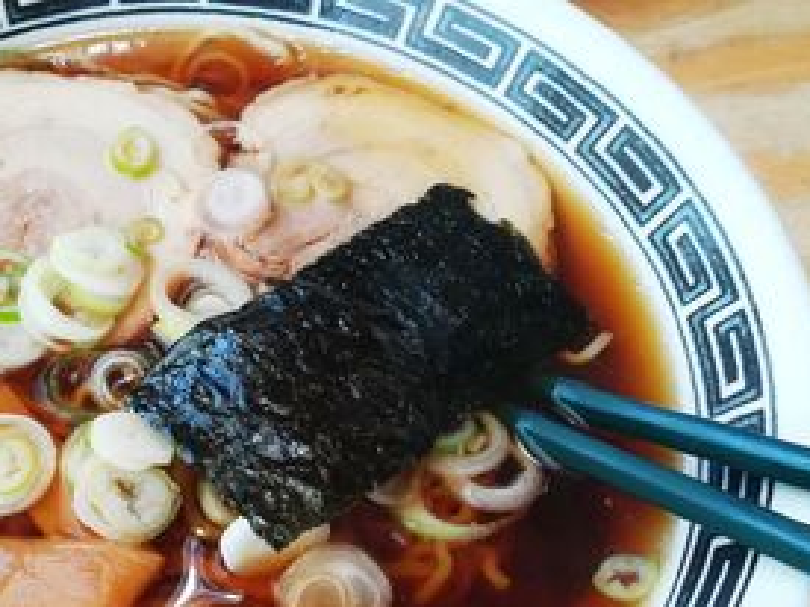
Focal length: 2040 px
Q: I'd like the real length of the nori seaweed sheet, please. No need to be exact.
A: 0.07 m.
Q: Distance between the chopped green onion seen at (337, 593) and the scallion ring seen at (1, 464) please
No need to be exact.
A: 0.06 m.
Q: What gripper opening do I need for the nori seaweed sheet? No need to be exact.
A: 0.03 m.
Q: What's the straight distance from the nori seaweed sheet seen at (360, 363) over to the sliced chashu pork seen at (30, 172)? No need to be exact.
A: 0.09 m.
Q: Need depth of the sliced chashu pork seen at (30, 172) from the camera. No need to be exact.
A: 0.38 m.
